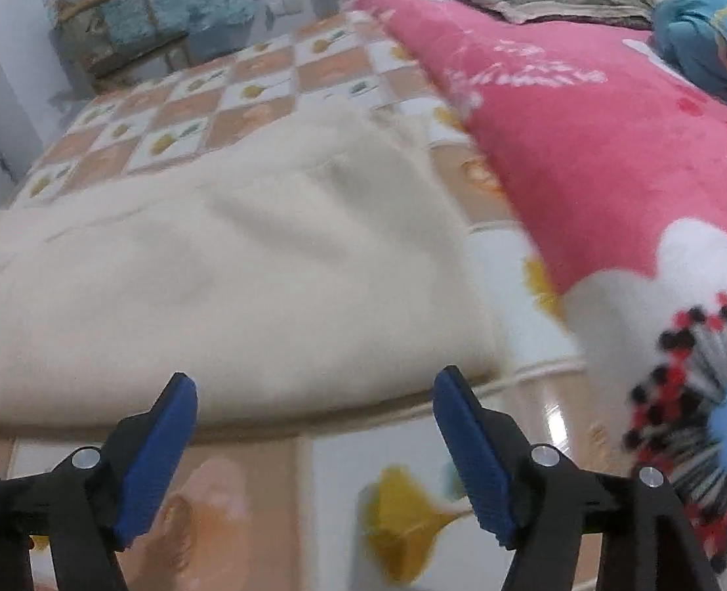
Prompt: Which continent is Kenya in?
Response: Africa

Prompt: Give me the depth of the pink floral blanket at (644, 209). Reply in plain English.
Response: Measured from the camera, the pink floral blanket at (644, 209) is 19.2 centimetres away.

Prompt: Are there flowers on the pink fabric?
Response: Yes, the pink fabric has a flower print.

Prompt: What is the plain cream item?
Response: A piece of folded cloth

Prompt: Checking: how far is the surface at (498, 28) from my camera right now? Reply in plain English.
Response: Looking through the camera, the surface at (498, 28) is about 43.7 centimetres away.

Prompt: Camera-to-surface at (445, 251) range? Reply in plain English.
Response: In this image, the depth of the surface at (445, 251) is roughly 19.9 centimetres.

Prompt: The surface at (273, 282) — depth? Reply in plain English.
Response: The camera sees the surface at (273, 282) at a depth of 20.0 centimetres.

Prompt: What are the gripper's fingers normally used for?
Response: They are used to grasp and hold objects.

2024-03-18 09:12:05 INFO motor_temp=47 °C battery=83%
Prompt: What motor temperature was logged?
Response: 47 °C

